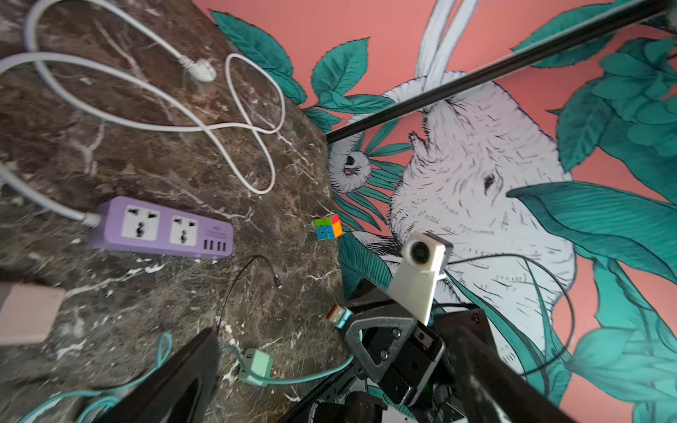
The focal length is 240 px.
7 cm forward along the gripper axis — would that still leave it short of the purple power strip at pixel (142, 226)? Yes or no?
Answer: Yes
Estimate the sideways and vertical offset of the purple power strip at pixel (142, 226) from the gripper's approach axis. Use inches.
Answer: In gripper coordinates, pointing the fingers straight at the purple power strip at pixel (142, 226) calls for a shift of 8.5 in to the left and 2.1 in down.
